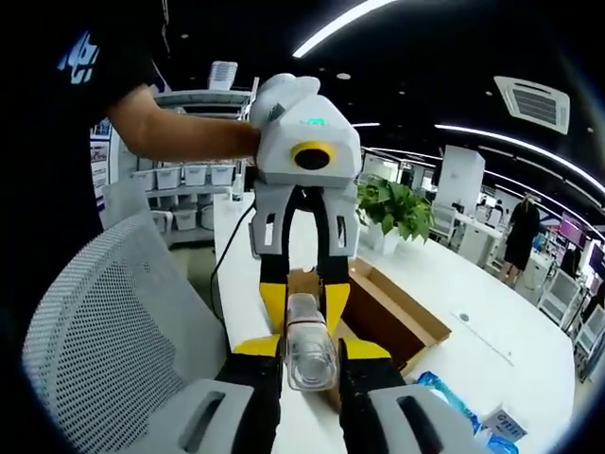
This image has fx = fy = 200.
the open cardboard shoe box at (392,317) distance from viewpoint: 0.325 m
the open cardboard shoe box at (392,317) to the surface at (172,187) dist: 2.357 m
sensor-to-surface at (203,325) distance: 0.278 m
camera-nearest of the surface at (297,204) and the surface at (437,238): the surface at (297,204)
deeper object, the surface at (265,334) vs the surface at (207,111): the surface at (207,111)
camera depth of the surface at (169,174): 1.689 m
